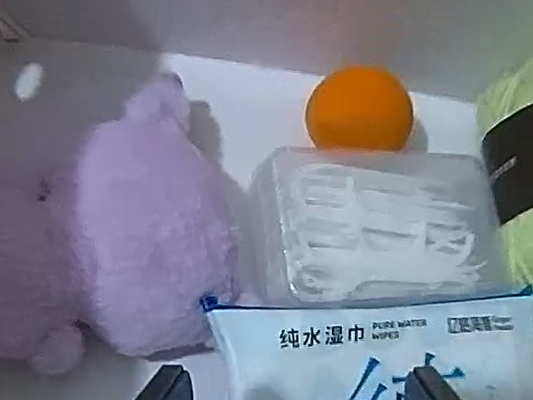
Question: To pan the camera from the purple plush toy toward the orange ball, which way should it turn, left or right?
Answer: Right

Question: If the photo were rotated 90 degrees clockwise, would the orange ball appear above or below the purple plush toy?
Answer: Below

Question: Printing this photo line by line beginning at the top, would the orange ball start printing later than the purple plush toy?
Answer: No

